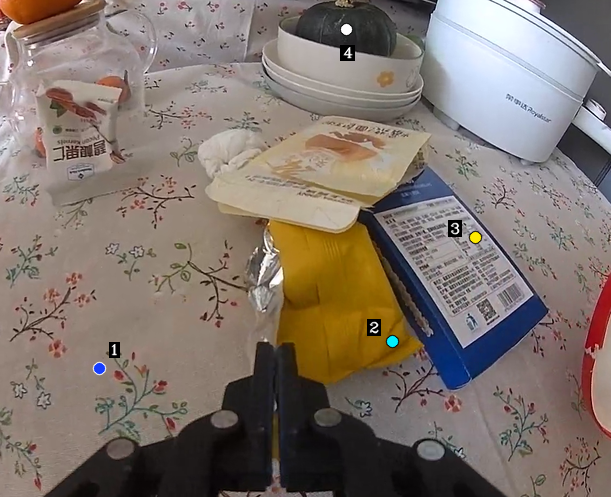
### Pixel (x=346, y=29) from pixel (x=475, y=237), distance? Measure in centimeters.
21.1

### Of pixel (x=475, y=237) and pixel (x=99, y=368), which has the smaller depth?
pixel (x=99, y=368)

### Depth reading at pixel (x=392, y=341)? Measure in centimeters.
14.9

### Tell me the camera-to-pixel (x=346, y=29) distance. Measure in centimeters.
25.4

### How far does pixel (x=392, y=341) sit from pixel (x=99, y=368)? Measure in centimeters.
14.5

